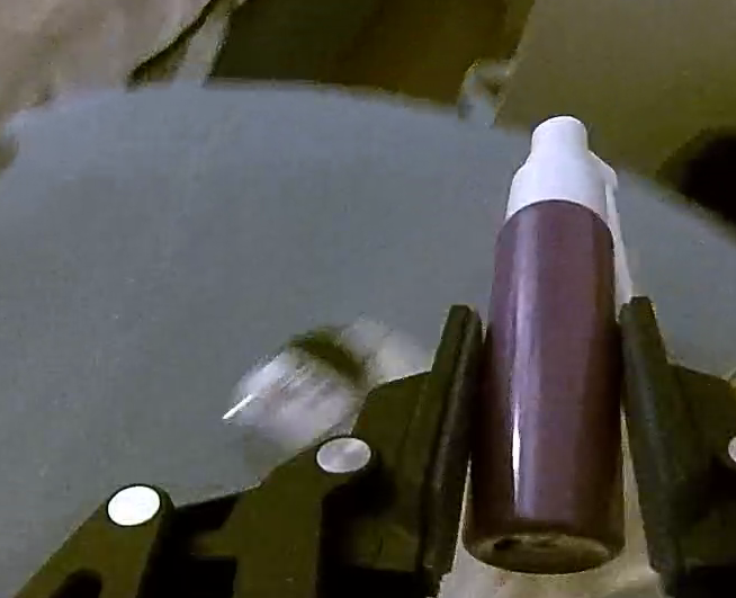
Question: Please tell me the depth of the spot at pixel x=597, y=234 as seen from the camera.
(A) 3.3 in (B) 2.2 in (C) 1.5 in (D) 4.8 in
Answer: D

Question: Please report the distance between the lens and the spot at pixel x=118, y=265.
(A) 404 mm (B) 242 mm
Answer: B

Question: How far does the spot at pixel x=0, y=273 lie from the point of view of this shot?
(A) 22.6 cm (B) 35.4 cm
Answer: A

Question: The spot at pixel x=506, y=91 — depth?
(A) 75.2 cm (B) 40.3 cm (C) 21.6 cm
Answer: A

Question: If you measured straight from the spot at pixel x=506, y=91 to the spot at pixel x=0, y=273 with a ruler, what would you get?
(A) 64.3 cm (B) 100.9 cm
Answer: A

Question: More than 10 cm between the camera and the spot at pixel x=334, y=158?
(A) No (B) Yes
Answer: B

